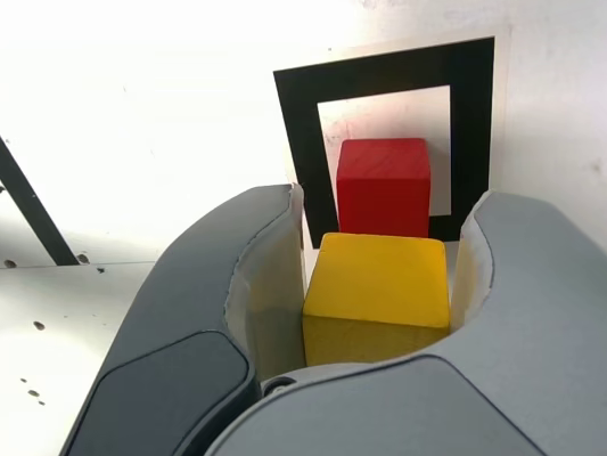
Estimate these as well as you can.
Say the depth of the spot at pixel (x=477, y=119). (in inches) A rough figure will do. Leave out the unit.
8

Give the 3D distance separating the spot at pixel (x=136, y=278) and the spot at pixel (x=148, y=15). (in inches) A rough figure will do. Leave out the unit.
7

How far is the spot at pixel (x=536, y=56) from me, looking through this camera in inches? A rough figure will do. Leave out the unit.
7

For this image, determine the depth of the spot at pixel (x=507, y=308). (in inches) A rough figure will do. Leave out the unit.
3

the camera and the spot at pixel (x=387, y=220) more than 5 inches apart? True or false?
True.

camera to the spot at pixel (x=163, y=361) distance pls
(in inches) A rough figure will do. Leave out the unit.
3

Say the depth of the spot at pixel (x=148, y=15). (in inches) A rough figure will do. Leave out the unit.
8

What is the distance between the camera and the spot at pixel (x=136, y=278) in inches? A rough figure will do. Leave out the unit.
12

